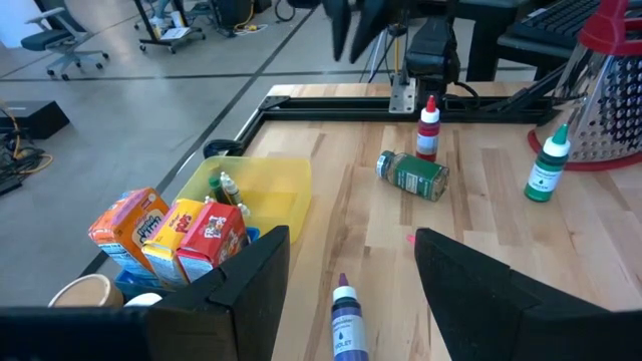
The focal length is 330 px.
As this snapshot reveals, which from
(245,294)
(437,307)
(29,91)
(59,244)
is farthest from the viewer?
(29,91)

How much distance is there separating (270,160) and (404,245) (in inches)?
9.90

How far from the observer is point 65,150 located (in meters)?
2.58

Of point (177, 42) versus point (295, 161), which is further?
point (177, 42)

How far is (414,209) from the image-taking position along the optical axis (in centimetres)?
52.9

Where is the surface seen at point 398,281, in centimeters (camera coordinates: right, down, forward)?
(10.1, 13.3, 43.5)

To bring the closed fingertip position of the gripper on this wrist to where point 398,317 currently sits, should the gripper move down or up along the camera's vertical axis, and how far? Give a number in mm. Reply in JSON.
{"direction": "down", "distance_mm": 147}

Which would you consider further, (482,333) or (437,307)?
(437,307)

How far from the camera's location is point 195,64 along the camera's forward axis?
3761mm

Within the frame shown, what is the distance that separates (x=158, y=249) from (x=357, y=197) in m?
0.33

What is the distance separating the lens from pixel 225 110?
2775mm

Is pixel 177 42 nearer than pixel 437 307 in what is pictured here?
No

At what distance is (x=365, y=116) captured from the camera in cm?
73.9

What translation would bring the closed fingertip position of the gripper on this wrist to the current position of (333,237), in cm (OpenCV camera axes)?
(0.6, 6.7, 39.7)

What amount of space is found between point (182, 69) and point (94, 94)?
933 millimetres

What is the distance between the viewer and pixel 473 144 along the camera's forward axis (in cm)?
64.2

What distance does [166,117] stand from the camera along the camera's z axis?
9.201 feet

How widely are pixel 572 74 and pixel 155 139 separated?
2663 millimetres

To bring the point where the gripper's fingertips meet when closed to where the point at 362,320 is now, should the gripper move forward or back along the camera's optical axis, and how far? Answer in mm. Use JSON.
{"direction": "forward", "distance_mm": 264}

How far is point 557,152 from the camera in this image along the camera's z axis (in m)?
0.43

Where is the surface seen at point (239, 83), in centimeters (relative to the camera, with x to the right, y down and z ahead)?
(-82.4, -96.5, 317.8)

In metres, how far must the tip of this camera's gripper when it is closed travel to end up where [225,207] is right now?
0.29

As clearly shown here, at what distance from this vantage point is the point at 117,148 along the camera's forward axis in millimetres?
2496

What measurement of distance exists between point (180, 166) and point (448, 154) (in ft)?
6.58

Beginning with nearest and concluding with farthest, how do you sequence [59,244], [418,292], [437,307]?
[437,307] < [418,292] < [59,244]

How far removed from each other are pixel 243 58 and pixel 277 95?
3.20 m

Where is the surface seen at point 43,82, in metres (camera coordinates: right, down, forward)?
(-3.398, -1.208, 3.903)
